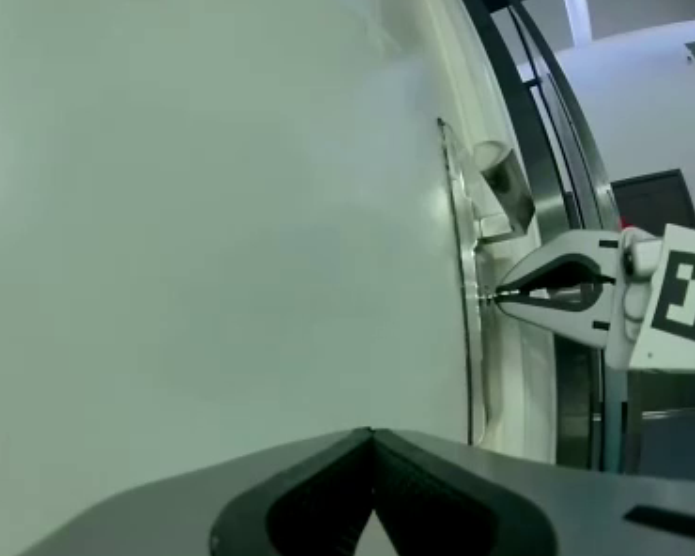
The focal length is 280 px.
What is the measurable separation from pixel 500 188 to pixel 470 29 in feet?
1.751

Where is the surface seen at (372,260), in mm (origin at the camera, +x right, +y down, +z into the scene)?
(14, -10, 152)

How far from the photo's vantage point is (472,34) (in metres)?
0.422

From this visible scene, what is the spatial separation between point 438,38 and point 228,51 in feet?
1.555

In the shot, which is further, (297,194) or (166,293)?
(297,194)

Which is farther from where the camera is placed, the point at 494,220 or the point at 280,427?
the point at 494,220

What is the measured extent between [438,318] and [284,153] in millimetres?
149

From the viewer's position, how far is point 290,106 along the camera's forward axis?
0.124 meters

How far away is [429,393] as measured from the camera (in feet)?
0.570

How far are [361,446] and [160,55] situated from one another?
16.0 cm

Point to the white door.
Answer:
[109,218]

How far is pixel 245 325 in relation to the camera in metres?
0.094

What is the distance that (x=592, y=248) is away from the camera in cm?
18.1

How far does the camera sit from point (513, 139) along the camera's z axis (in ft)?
1.256

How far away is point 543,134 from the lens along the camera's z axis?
546 mm

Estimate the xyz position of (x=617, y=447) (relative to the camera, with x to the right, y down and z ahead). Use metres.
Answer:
(0.616, 0.396, 0.425)

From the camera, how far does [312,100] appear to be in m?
0.136
